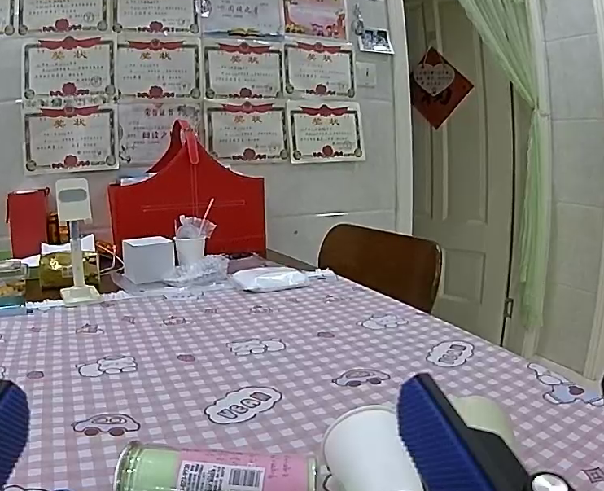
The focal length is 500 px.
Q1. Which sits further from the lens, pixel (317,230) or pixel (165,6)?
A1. pixel (317,230)

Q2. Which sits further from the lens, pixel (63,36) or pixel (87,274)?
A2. pixel (63,36)

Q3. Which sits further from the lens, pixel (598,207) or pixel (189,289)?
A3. pixel (598,207)

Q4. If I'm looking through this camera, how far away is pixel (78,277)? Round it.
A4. 0.9 metres

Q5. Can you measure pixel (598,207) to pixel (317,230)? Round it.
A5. 1.4 metres

